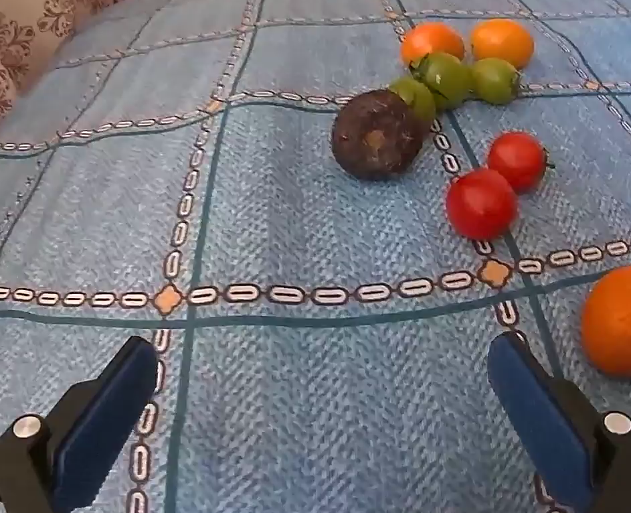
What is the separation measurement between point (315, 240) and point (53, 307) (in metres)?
0.12

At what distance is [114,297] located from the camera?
15.6cm

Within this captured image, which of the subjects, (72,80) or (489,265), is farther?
(72,80)

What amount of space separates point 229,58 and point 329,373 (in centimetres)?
23.9

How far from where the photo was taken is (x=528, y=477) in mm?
101

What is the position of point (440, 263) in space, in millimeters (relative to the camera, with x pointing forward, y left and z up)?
(154, -48, -3)

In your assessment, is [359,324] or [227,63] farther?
[227,63]

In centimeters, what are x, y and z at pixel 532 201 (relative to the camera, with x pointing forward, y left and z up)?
(16.6, -9.7, 2.3)

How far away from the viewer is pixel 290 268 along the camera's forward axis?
0.16 m

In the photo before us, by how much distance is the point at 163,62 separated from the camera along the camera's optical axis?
0.936ft

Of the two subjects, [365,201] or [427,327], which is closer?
[427,327]

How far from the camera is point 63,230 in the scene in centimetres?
18.3

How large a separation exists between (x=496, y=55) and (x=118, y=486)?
0.29m

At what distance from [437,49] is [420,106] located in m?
0.06

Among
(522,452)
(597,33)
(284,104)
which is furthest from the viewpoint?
(597,33)

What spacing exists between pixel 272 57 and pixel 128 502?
27.1 cm

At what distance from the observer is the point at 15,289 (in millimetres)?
161

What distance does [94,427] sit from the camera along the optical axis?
2.89 inches

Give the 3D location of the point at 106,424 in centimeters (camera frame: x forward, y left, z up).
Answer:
(7.8, 4.6, -3.8)

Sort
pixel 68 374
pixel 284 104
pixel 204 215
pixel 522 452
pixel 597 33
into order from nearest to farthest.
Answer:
pixel 522 452 → pixel 68 374 → pixel 204 215 → pixel 284 104 → pixel 597 33

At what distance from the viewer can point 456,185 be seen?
15.1 cm

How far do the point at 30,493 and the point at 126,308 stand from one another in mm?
111

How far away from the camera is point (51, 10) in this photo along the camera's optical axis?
366mm
